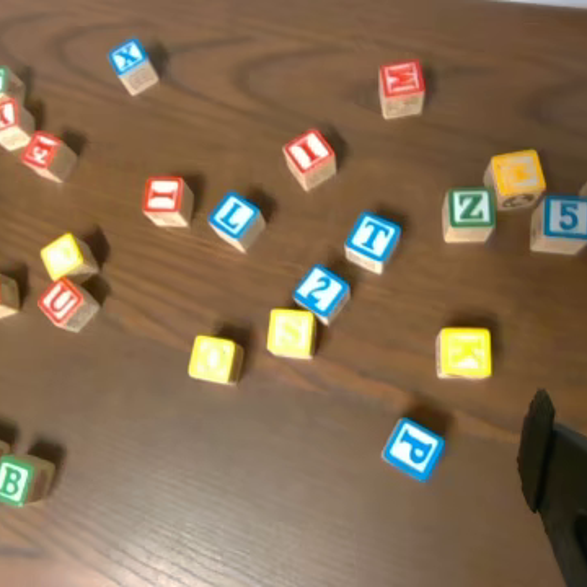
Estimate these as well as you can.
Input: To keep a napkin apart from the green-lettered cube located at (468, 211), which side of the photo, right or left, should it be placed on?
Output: left
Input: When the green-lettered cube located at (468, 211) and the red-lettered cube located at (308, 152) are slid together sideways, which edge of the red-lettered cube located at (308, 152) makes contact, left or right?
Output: right
